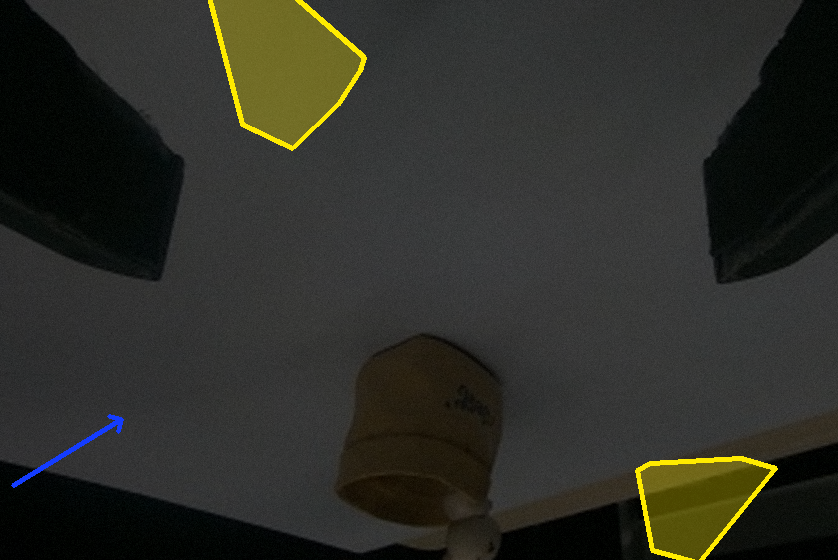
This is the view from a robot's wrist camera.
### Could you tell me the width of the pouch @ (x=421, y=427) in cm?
7.8 cm.

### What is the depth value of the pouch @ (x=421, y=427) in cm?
25.6 cm.

